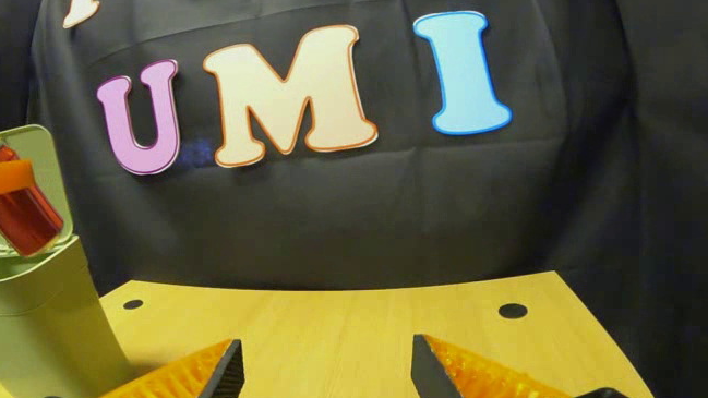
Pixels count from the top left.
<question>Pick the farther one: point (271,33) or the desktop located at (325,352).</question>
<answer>Between point (271,33) and the desktop located at (325,352), the object deeper in the scene is point (271,33).</answer>
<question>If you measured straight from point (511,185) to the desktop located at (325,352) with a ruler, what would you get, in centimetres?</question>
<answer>Point (511,185) and the desktop located at (325,352) are 51.2 cm apart.</answer>
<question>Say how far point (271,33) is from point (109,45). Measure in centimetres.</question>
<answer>Measured point to point, point (271,33) and point (109,45) are 49.2 cm apart.</answer>
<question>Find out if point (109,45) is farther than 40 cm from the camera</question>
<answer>Yep.</answer>
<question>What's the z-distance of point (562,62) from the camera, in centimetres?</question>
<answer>The range from the camera to point (562,62) is 63.6 cm.</answer>
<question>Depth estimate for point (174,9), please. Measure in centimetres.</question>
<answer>The camera sees point (174,9) at a depth of 70.8 cm.</answer>
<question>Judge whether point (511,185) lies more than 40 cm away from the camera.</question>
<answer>Yep.</answer>
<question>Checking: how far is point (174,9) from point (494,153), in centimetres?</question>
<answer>The straight-line distance between point (174,9) and point (494,153) is 85.3 cm.</answer>
